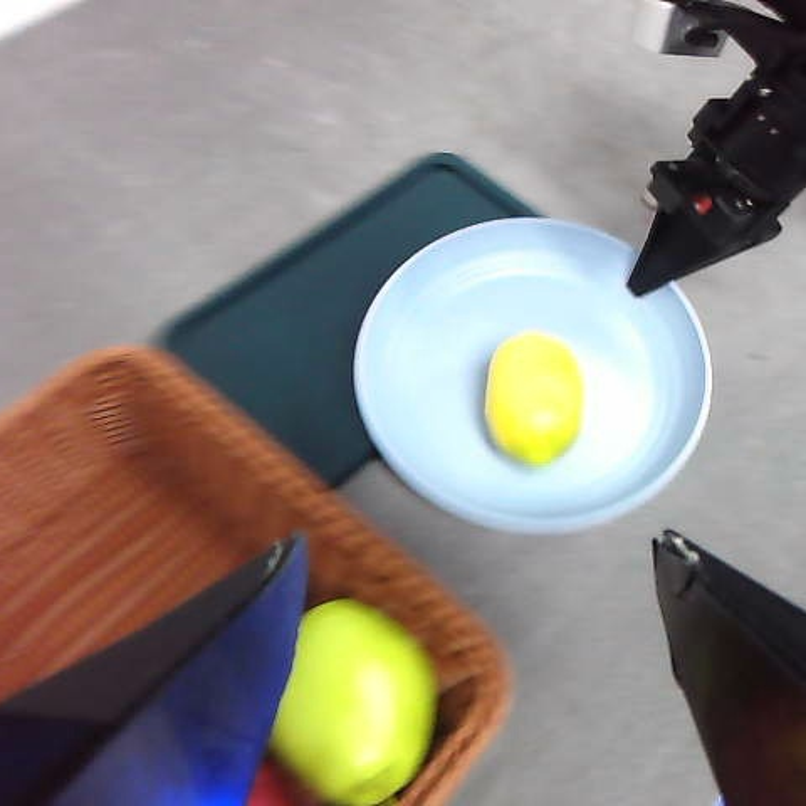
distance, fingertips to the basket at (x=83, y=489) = 37.7cm.
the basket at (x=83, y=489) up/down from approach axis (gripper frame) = Down by 12.6cm.
